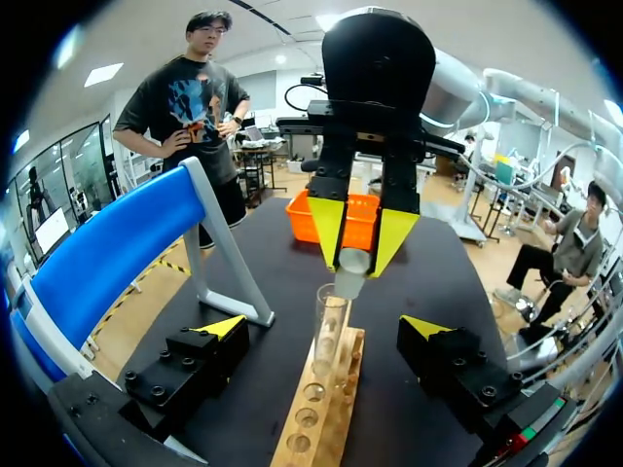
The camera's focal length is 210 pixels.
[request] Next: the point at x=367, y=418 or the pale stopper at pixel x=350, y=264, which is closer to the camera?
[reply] The pale stopper at pixel x=350, y=264.
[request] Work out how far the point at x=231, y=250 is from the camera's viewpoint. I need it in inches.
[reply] 9.8 inches.
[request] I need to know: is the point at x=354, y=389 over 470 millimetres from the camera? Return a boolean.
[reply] False
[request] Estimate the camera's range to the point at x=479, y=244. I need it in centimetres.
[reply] 184.7 centimetres.
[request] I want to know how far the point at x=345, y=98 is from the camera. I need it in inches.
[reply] 4.5 inches.
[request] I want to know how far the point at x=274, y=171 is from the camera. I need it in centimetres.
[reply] 380.7 centimetres.
